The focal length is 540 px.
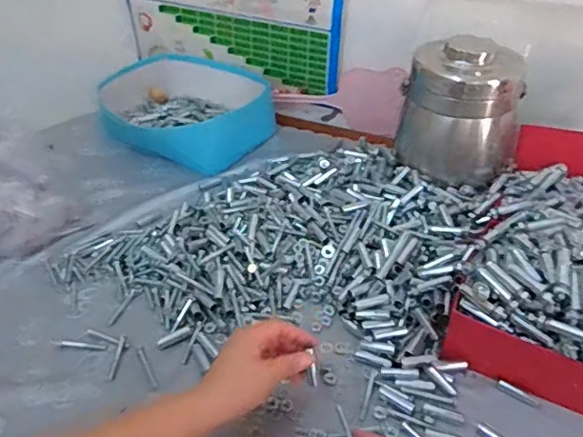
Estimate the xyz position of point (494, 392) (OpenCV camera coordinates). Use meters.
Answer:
(0.211, 0.181, 0.581)

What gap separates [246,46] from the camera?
40.56 inches

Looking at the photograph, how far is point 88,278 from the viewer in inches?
27.78

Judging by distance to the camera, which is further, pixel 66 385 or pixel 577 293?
pixel 66 385

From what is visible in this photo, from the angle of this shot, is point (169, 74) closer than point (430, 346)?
No

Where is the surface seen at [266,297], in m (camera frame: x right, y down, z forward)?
(-0.033, 0.097, 0.674)

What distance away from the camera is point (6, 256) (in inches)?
28.78

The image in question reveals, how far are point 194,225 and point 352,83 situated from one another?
437 millimetres

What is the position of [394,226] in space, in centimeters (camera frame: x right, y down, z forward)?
(13.7, 0.9, 73.4)

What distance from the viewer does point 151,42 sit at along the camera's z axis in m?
1.102

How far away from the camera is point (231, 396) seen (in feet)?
1.541

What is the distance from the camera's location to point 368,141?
0.924 metres

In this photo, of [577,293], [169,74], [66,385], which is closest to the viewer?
[577,293]

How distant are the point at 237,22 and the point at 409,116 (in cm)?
41.5

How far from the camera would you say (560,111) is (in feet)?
2.998

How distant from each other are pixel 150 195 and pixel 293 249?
28.2 cm

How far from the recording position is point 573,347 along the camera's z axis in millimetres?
526

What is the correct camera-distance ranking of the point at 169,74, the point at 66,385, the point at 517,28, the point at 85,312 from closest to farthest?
the point at 66,385
the point at 85,312
the point at 517,28
the point at 169,74

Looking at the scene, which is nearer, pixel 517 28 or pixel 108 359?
pixel 108 359

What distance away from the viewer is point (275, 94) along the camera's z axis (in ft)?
3.455

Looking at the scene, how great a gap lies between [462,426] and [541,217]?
267mm

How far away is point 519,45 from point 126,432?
83.3 cm

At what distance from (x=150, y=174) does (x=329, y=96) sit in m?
0.374
